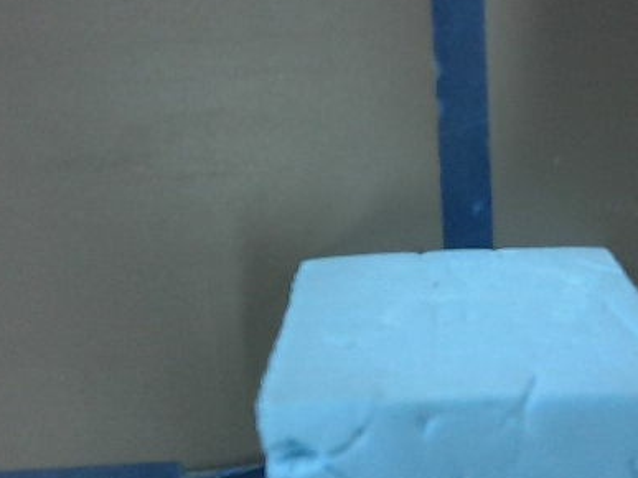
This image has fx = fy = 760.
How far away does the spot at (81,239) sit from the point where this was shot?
about 16.0cm
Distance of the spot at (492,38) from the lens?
about 14.0cm
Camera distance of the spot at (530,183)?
about 14.7cm
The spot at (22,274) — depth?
about 16.4cm
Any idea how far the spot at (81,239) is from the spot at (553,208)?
about 9.5cm
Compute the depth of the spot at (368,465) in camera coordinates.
about 10.0cm
